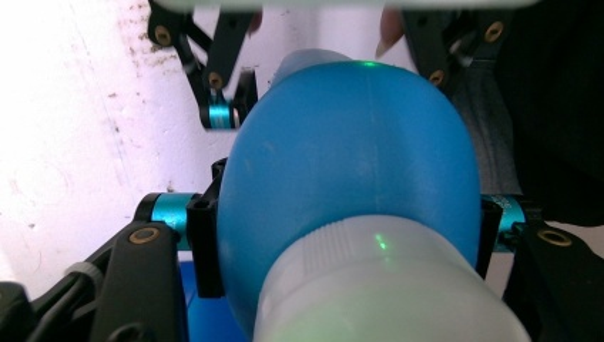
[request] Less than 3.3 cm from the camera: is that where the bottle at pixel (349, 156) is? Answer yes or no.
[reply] no
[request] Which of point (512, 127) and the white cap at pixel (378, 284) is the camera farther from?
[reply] point (512, 127)
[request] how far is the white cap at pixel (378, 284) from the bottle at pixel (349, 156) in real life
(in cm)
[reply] 3.3 cm
